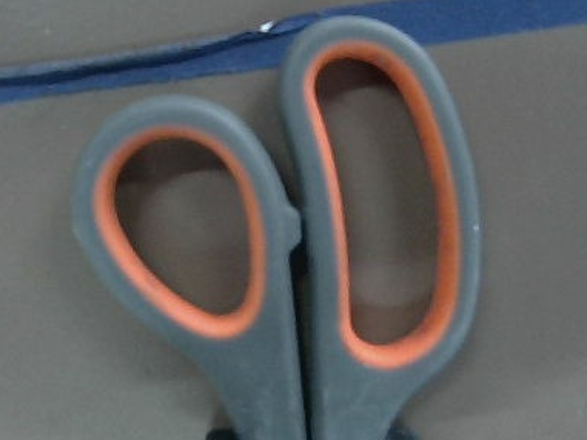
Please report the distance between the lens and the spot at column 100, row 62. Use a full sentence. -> Relative to the camera, the spot at column 100, row 62 sits at a depth of 15.1 cm.
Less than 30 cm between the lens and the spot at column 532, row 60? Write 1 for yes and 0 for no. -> 1
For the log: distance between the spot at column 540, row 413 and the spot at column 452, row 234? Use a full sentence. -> The segment joining the spot at column 540, row 413 and the spot at column 452, row 234 has a length of 4.7 cm.
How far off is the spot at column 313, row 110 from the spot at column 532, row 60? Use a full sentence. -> Taking depth into account, the spot at column 532, row 60 and the spot at column 313, row 110 are 4.9 cm apart.
